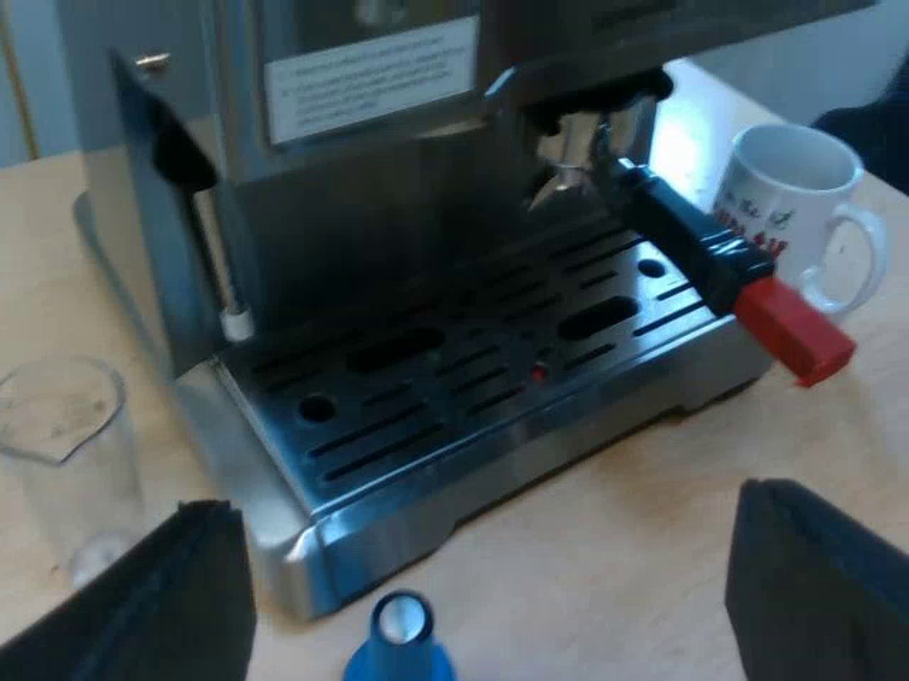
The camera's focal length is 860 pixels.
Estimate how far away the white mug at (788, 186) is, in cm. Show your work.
Actual span ≈ 12.7 cm
Opposite edges: (737, 135), (881, 279)
Apparent span = √((881 − 737)² + (279 − 135)²) = 204 px
Depth = focal length × actual span ÷ apparent span = 860 × 12.7 ÷ 204 = 53.5 cm
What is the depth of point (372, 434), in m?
0.412
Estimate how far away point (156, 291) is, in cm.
40.4
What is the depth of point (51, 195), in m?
0.616
